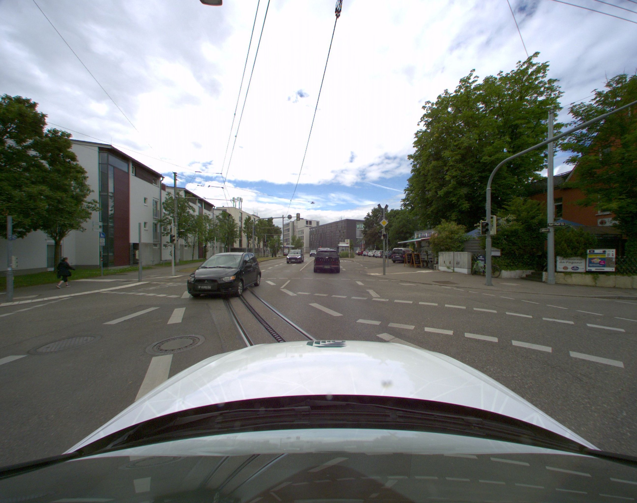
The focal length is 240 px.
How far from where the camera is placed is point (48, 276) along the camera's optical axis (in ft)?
53.0

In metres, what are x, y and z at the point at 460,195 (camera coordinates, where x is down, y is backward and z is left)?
(-4.45, -19.67, -11.35)

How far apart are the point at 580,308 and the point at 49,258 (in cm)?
3136

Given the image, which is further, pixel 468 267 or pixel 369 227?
pixel 369 227

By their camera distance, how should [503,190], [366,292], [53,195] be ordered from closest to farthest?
1. [366,292]
2. [53,195]
3. [503,190]

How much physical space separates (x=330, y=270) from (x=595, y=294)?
41.1ft

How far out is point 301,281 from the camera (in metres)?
12.2

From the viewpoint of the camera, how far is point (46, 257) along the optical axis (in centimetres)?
1851

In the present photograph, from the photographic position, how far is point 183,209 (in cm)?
2929

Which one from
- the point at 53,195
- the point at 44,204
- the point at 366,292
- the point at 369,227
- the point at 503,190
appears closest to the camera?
the point at 366,292

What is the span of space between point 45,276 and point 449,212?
3141 centimetres

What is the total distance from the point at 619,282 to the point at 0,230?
1109 inches

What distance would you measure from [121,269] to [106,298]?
16556 millimetres

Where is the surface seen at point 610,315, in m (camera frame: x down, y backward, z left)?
(1.63, -6.00, -7.25)

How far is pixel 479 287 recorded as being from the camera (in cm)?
1098

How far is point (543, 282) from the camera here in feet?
39.8

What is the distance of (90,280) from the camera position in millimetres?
15722

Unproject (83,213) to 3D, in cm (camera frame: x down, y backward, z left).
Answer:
(-221, -1465, 1474)

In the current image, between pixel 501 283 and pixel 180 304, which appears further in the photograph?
pixel 501 283

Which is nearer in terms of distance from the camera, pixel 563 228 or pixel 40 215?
pixel 40 215

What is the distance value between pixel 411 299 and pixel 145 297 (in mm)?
8862

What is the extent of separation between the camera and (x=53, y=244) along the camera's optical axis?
62.7ft

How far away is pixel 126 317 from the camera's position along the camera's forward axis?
225 inches
